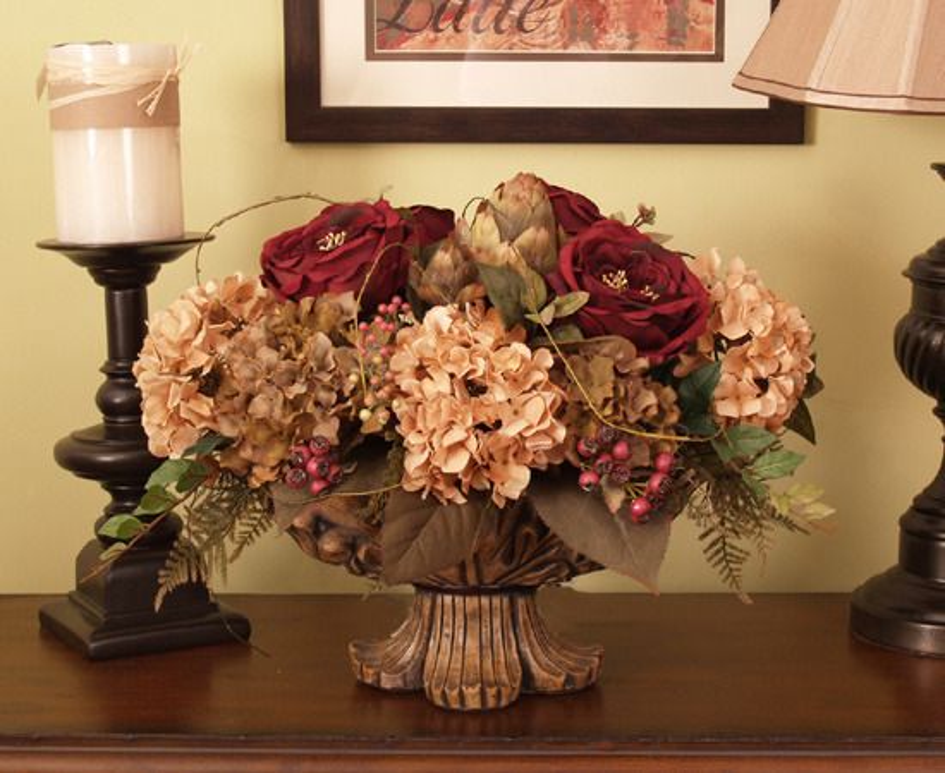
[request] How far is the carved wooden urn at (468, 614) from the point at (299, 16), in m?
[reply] 0.574 metres
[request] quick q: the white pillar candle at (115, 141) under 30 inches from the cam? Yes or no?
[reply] no
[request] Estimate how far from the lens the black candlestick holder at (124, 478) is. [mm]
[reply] 1862 millimetres
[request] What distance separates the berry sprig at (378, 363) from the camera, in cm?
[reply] 162.9 centimetres
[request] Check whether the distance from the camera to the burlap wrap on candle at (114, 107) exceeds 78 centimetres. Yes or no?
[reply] yes
